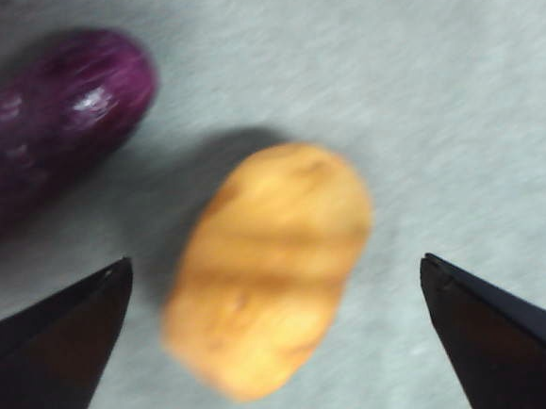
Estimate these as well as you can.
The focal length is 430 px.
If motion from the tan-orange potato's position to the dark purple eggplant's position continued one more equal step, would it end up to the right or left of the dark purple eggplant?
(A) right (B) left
B
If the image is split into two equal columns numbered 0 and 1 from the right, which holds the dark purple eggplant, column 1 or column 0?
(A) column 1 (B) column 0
A
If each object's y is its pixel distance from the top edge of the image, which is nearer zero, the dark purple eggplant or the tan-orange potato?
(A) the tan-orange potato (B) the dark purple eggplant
B
